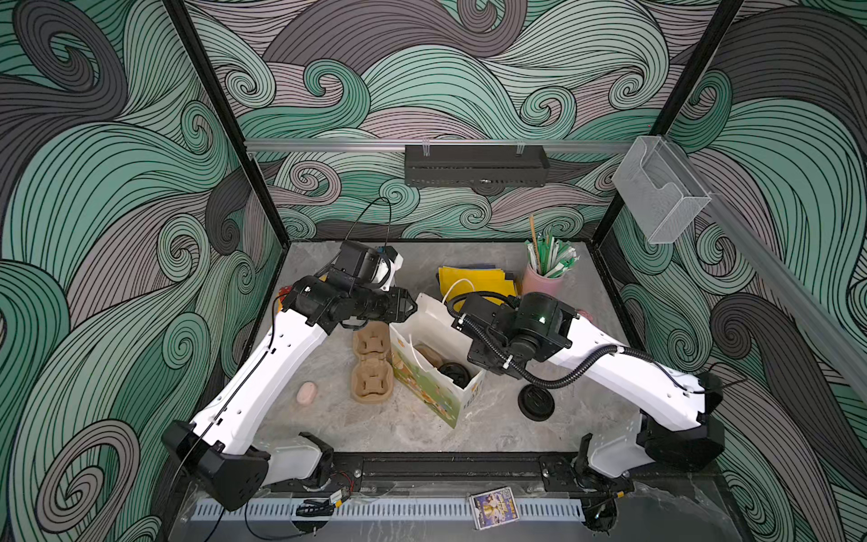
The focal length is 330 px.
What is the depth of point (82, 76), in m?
0.537
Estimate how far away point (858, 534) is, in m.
0.516
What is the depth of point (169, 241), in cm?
72.3
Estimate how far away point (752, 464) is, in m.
0.683
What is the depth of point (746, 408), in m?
0.699
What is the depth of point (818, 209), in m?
0.569
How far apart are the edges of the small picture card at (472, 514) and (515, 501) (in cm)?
9.7
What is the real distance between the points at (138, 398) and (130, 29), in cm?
71.3
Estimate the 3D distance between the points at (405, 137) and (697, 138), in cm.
75.8
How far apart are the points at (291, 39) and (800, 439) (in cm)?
133.2
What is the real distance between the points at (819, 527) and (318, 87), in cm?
136.7
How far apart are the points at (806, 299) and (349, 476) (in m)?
0.947
